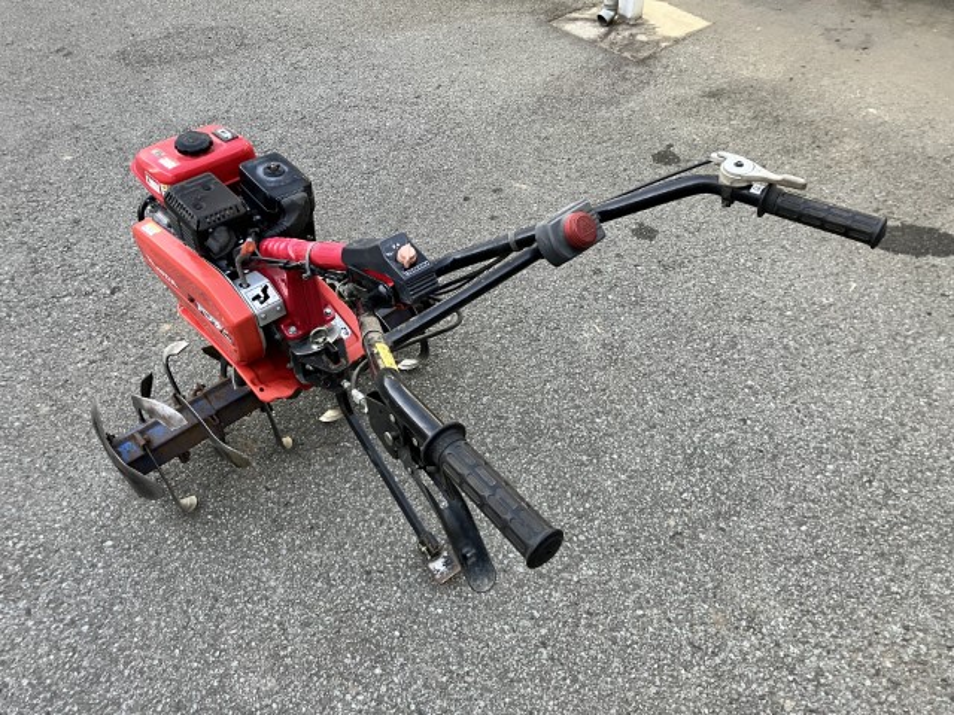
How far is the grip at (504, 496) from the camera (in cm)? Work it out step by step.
Endpoints: (444, 436), (552, 557)
Real span ≈ 12.9 cm
Apparent span = sqrt((552 - 444)^2 + (557 - 436)^2) = 162 px
Focal length ≈ 770 px
Distance from the camera = focal length * real span / apparent span = 770 * 12.9 / 162 = 61.3 cm
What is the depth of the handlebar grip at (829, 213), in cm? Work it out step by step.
Endpoints: (762, 197), (884, 236)
Real span ≈ 14.4 cm
Apparent span = sqrt((884 - 762)^2 + (236 - 197)^2) = 128 px
Distance from the camera = focal length * real span / apparent span = 770 * 14.4 / 128 = 86.6 cm
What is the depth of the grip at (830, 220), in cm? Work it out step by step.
Endpoints: (762, 198), (885, 235)
Real span ≈ 14.4 cm
Apparent span = sqrt((885 - 762)^2 + (235 - 198)^2) = 128 px
Distance from the camera = focal length * real span / apparent span = 770 * 14.4 / 128 = 86.6 cm
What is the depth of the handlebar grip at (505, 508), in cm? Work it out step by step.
Endpoints: (436, 441), (552, 557)
Real span ≈ 13.0 cm
Apparent span = sqrt((552 - 436)^2 + (557 - 441)^2) = 164 px
Distance from the camera = focal length * real span / apparent span = 770 * 13.0 / 164 = 61.0 cm
